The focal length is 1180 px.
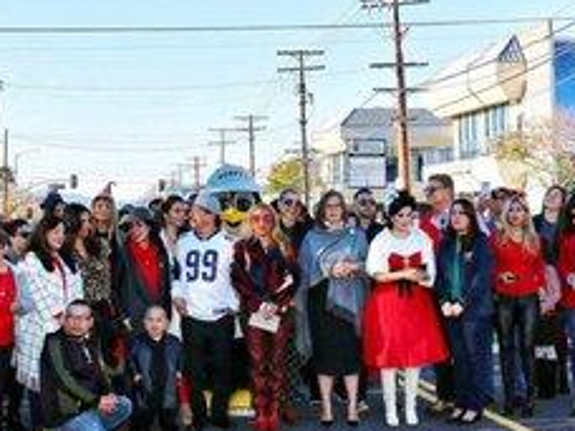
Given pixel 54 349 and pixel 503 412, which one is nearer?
pixel 54 349

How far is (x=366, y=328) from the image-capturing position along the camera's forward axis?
9.41 meters

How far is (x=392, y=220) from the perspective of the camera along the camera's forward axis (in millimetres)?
9354

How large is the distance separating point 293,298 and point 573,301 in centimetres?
231

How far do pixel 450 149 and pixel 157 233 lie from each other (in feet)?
221

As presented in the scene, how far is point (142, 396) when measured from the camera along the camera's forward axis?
9092mm

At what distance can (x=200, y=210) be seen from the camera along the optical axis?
31.4 feet

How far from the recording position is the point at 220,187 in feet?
51.8

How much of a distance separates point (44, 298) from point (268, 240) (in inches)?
74.3

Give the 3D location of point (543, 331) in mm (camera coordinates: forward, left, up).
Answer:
(10336, -2260, -1024)

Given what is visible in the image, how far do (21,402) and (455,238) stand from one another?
13.2ft

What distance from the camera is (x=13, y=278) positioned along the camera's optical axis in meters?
8.62

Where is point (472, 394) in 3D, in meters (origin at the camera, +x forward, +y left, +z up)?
(9.33, -1.48, -1.42)

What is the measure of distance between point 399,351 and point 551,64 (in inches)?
1967

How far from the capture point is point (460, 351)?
9.39 meters

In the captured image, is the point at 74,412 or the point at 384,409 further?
the point at 384,409

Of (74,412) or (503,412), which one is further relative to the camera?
(503,412)

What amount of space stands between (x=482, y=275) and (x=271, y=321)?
69.3 inches

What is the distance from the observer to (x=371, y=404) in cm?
1043

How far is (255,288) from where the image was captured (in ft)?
30.6

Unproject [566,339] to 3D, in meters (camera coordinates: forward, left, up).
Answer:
(10.54, -2.51, -1.11)
